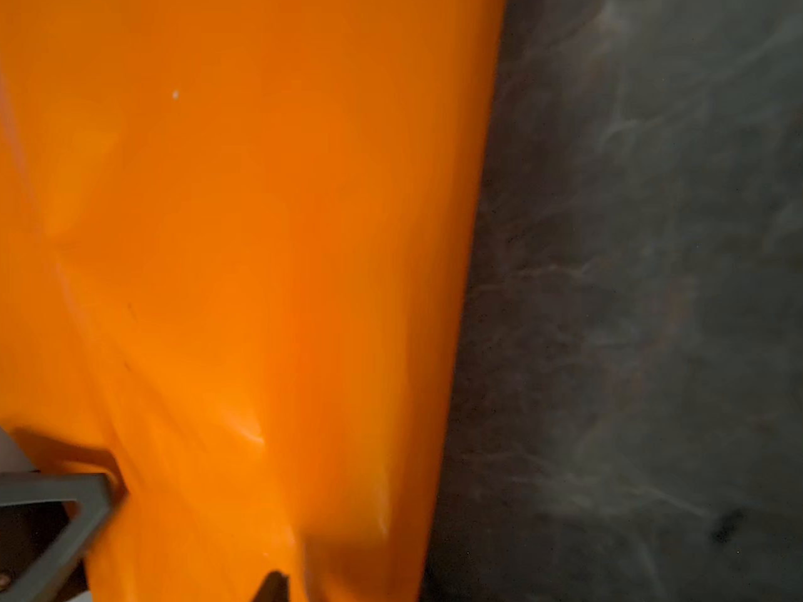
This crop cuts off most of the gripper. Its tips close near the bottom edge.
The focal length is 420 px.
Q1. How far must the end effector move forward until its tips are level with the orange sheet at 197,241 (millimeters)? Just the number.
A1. 29

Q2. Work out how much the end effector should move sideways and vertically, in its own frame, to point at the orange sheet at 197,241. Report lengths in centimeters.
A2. left: 3.0, up: 6.7

